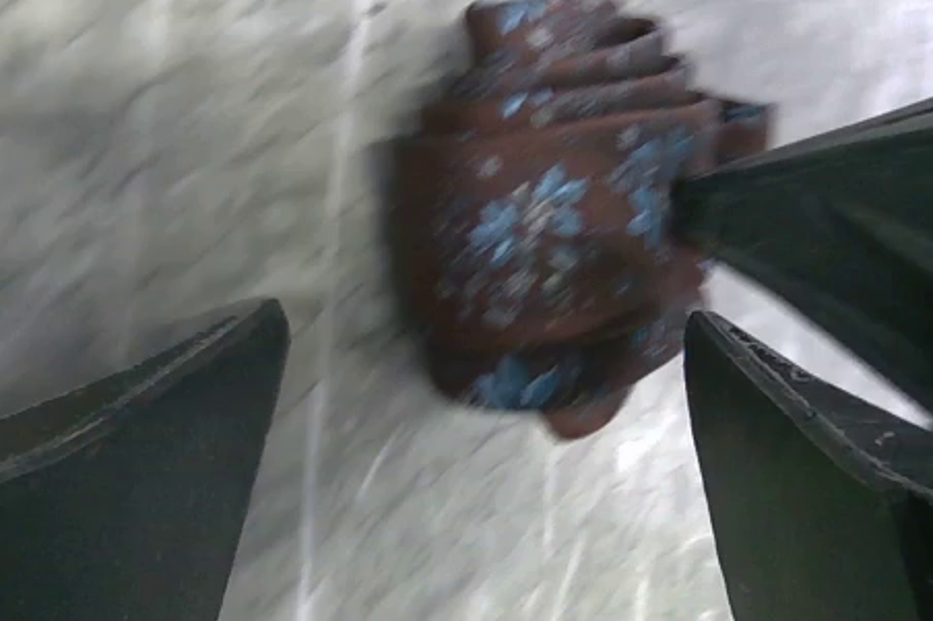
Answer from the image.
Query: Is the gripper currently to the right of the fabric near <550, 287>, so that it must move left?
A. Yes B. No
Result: B.
